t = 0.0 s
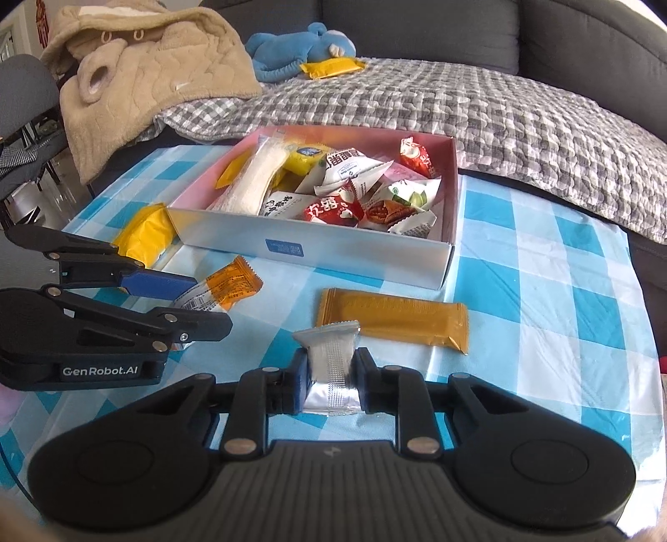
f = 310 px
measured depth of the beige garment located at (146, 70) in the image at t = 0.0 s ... 546 mm.
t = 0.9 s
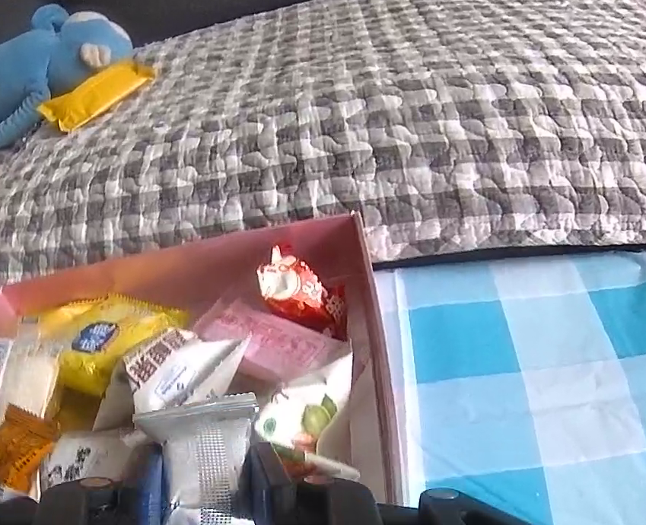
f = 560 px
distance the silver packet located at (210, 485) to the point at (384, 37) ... 487 mm.
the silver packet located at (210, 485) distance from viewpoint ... 125 mm.
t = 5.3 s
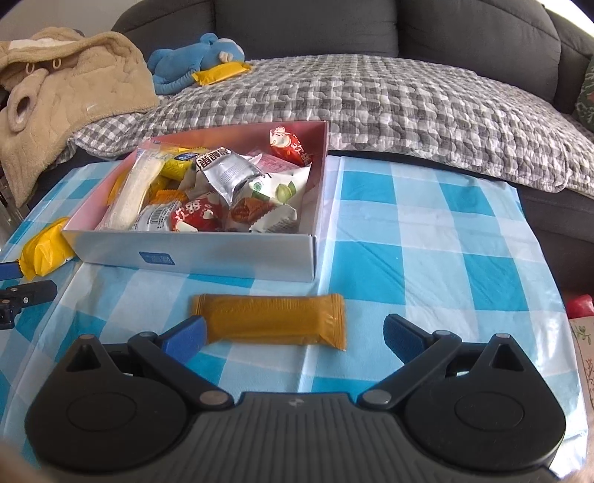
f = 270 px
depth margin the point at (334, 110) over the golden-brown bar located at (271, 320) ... 147 mm.
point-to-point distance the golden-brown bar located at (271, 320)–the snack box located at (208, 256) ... 66 mm.
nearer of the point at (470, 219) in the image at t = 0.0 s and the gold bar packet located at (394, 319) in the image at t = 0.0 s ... The gold bar packet located at (394, 319) in the image at t = 0.0 s.
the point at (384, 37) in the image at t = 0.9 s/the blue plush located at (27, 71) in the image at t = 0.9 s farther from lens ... The blue plush located at (27, 71) in the image at t = 0.9 s.
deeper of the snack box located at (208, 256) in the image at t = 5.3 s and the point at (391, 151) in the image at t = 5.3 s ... The point at (391, 151) in the image at t = 5.3 s.
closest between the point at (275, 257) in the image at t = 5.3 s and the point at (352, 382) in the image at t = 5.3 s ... The point at (352, 382) in the image at t = 5.3 s.
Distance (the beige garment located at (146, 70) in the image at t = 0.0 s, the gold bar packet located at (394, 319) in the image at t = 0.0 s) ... 841 mm.
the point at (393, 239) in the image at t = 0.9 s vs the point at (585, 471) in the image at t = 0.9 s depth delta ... 125 mm.
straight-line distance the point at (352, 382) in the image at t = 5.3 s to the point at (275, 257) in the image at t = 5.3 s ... 93 mm.
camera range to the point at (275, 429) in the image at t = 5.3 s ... 47 mm.
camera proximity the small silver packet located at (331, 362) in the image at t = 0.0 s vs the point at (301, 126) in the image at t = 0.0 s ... The small silver packet located at (331, 362) in the image at t = 0.0 s.
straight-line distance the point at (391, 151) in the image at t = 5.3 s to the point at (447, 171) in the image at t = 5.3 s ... 76 mm.
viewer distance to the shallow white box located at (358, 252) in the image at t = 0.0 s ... 222 mm.
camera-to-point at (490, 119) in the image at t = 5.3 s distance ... 276 mm.
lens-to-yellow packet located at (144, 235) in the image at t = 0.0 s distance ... 259 mm.
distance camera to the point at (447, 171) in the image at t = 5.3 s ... 292 mm.
